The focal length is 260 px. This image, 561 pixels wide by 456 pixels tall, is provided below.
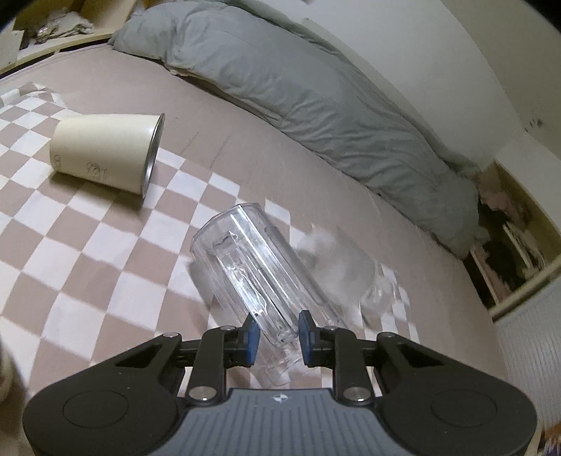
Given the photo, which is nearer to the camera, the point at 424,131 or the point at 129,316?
the point at 129,316

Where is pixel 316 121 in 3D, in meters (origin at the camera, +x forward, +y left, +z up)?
(0.804, -0.123, 0.453)

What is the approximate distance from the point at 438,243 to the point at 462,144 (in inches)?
26.88

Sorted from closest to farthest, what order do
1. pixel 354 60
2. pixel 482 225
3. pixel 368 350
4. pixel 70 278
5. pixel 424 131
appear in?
pixel 368 350, pixel 70 278, pixel 354 60, pixel 424 131, pixel 482 225

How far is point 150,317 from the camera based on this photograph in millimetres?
179

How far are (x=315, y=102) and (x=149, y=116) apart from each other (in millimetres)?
741

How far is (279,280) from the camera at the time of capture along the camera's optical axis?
0.548ft

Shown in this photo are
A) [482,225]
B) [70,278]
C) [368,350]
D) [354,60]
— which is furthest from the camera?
[482,225]

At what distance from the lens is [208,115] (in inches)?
23.32

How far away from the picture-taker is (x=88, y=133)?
0.165 meters

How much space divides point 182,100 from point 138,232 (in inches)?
20.94

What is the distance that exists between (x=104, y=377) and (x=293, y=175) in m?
0.649

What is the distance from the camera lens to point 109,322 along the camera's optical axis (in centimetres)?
15.7

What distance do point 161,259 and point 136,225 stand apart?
4.2 cm

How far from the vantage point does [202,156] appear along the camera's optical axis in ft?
1.573

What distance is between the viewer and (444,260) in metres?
1.065

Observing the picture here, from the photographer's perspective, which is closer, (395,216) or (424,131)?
(395,216)

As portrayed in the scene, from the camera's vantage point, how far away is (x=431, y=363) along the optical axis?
0.242ft

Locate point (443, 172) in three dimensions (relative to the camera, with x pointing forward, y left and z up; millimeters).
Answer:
(1187, -894, 452)

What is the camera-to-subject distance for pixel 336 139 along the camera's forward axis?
850 millimetres

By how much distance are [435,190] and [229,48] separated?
3.582 feet

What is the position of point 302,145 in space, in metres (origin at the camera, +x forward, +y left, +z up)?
(0.839, -0.075, 0.372)

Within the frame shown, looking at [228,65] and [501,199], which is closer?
[228,65]
